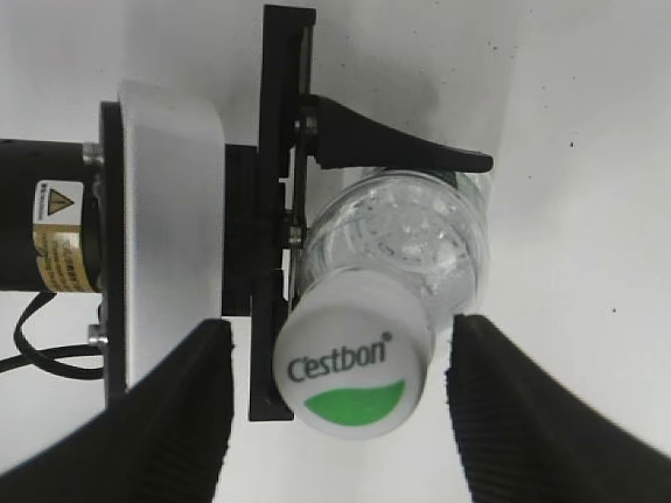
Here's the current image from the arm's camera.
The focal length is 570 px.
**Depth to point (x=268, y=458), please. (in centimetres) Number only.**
34.8

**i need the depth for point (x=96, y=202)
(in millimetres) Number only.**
194

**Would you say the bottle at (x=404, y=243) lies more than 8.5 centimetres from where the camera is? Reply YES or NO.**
YES

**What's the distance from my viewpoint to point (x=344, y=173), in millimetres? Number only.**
283

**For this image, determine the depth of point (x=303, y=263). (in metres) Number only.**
0.183

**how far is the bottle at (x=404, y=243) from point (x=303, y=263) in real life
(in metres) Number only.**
0.036

